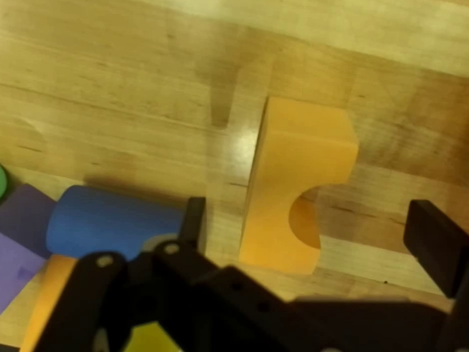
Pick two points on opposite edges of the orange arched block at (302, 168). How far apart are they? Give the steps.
Real size ~ 8.0 cm
Edges: (278, 270), (317, 105)
Size in pixels = sqrt((317 - 278)**2 + (270 - 105)**2) = 170 px
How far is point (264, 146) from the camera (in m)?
0.14
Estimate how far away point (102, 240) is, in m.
0.18
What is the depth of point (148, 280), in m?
0.11
